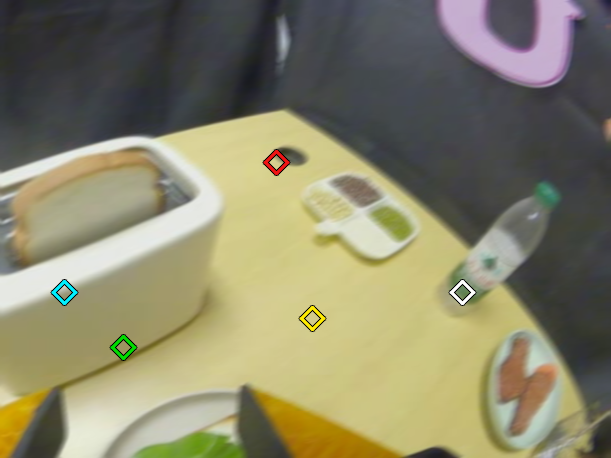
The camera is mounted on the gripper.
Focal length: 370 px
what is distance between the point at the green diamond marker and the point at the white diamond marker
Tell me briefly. Roughly 0.410 m in a straight line.
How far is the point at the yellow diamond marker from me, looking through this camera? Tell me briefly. 0.400 m or so.
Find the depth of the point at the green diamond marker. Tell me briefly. Looks like 0.264 m.
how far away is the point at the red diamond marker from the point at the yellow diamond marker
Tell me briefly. Best guess: 0.319 m.
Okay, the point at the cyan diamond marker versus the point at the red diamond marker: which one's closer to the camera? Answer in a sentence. Pretty sure it's the point at the cyan diamond marker.
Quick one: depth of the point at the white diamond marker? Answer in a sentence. I'd say 0.454 m.
